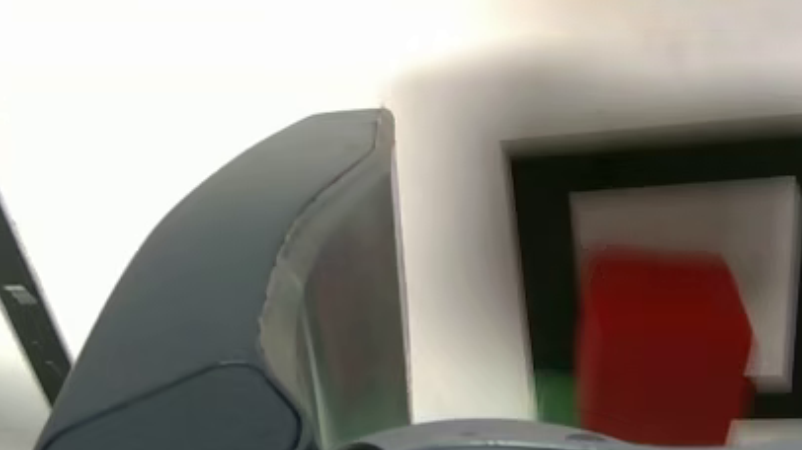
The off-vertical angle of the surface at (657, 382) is 89 deg.
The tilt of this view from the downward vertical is 31 deg.
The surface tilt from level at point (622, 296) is 87 deg.
